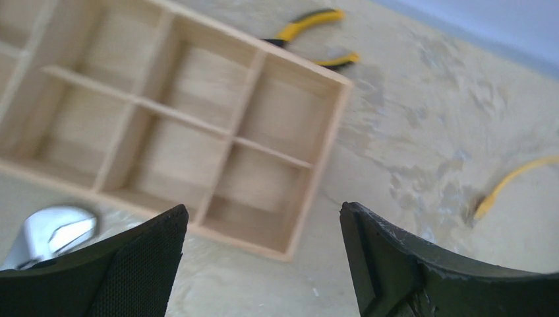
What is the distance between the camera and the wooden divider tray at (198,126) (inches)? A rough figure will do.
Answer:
10 inches
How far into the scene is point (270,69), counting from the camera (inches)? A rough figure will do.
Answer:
10 inches
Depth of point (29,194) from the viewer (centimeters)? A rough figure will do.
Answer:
24 centimeters
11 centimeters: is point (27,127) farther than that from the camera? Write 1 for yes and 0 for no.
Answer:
1
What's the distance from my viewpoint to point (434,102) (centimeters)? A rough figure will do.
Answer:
33 centimeters
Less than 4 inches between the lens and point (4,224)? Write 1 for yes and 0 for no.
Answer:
0
